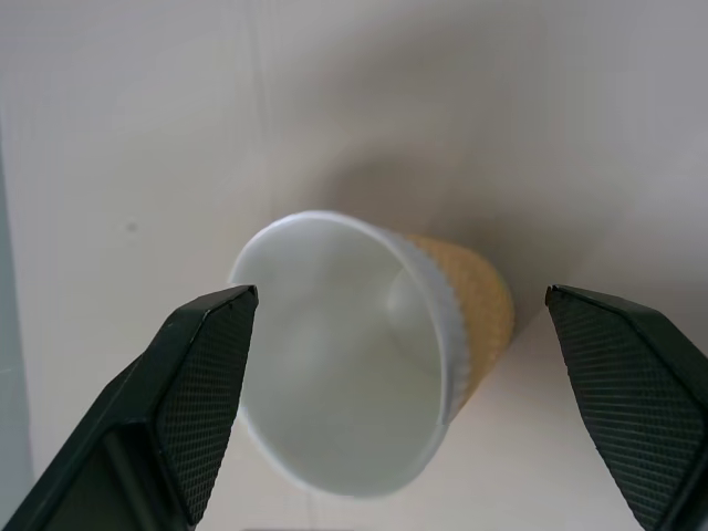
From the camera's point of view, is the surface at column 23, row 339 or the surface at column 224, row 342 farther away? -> The surface at column 23, row 339.
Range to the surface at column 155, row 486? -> Approximately 61 millimetres.
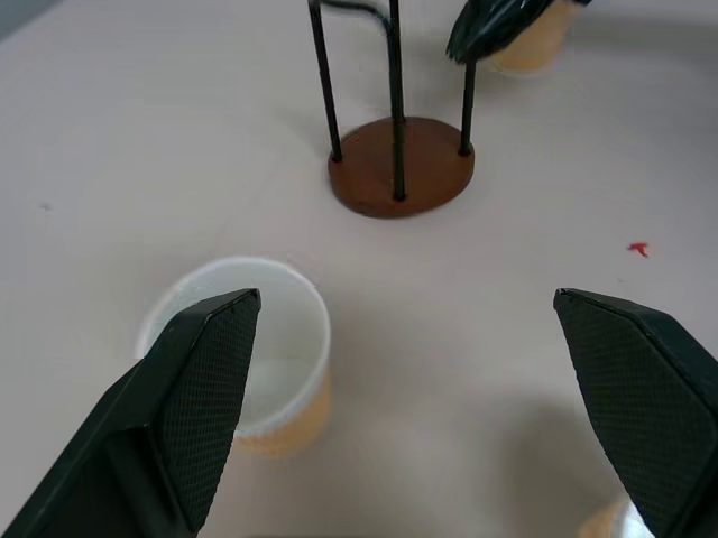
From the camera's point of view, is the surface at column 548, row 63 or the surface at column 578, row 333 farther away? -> The surface at column 548, row 63.
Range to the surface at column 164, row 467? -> Approximately 61 millimetres.
